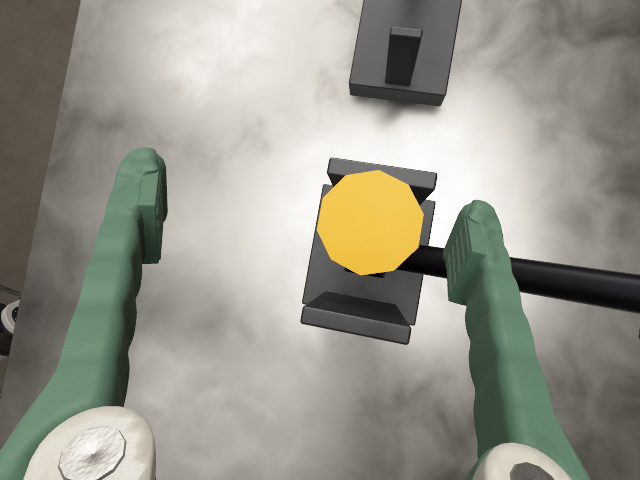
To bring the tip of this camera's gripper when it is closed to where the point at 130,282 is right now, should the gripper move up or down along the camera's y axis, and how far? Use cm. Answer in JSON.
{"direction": "down", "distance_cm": 2.6}

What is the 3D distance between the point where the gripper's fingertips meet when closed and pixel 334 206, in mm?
94

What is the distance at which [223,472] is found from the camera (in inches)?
17.15

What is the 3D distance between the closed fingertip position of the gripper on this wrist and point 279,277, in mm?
273

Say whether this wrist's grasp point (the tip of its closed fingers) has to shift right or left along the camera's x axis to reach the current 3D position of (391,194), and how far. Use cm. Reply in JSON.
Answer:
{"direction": "right", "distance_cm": 1.7}

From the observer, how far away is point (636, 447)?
0.389 metres

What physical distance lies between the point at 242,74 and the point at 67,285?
32.3 cm

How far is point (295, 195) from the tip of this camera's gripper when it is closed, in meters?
0.270

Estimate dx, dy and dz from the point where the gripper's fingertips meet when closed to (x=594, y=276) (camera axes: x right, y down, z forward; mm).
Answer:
(147, 34, 32)

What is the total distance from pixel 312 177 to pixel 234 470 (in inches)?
13.11

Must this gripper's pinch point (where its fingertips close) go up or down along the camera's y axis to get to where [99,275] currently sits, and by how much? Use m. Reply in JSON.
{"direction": "down", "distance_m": 0.024}

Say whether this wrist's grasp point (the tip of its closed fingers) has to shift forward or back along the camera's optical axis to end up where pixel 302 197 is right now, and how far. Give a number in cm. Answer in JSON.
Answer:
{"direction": "forward", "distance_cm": 26.6}

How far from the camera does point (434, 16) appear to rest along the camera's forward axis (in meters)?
0.405

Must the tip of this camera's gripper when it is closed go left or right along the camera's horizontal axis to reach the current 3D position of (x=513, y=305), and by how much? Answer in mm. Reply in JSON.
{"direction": "right", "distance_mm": 62}

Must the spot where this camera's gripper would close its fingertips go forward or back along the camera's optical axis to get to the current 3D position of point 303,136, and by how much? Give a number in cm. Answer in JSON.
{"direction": "forward", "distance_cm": 26.9}

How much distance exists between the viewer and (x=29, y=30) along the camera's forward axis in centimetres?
147.6

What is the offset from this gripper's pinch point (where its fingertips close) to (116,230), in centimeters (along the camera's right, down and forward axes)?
(-5.8, 1.2, -5.8)

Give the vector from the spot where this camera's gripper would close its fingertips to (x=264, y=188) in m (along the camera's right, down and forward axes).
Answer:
(-0.060, -0.043, 0.271)

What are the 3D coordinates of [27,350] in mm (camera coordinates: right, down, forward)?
(-348, 131, 471)

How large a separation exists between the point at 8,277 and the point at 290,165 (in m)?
1.487
